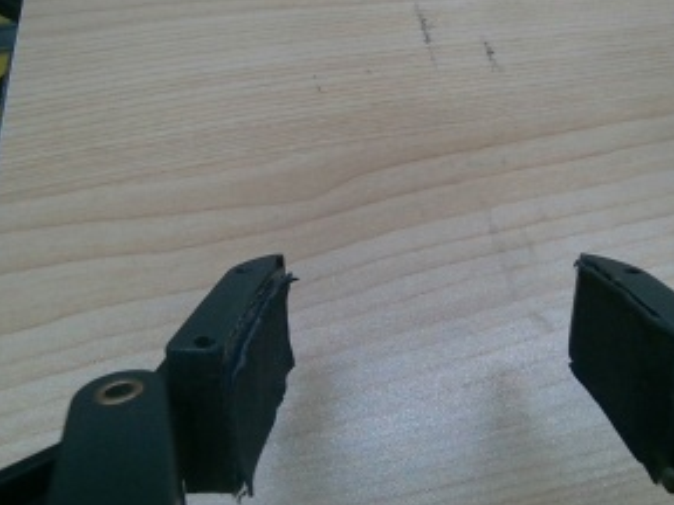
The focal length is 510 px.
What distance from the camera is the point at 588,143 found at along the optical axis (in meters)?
0.160

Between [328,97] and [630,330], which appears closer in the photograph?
[630,330]

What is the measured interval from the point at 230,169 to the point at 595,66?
5.27 inches

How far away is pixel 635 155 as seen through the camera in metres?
0.157

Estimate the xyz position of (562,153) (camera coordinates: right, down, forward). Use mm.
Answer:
(73, -32, 159)

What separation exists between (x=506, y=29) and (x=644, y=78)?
5.3 cm

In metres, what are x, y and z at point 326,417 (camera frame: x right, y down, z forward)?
(-0.002, 0.041, 0.125)

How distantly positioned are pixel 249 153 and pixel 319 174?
2.5cm

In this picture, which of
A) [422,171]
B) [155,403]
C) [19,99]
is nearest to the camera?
[155,403]

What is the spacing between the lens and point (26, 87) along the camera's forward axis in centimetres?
19.0

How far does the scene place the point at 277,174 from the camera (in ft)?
0.535

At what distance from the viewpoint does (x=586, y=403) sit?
0.121 m

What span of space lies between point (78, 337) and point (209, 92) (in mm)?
93

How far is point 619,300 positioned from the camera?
8.0 centimetres

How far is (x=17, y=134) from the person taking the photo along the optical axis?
178 mm

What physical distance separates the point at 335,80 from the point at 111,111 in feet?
0.256

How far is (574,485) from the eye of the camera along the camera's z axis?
112 mm

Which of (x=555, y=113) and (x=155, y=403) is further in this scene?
(x=555, y=113)

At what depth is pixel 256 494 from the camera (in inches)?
4.63

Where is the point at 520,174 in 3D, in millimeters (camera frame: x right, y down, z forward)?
(58, -25, 156)

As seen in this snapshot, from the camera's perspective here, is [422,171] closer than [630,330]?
No

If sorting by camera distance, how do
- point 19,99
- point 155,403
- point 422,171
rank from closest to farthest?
point 155,403 < point 422,171 < point 19,99

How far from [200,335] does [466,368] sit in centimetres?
7.9
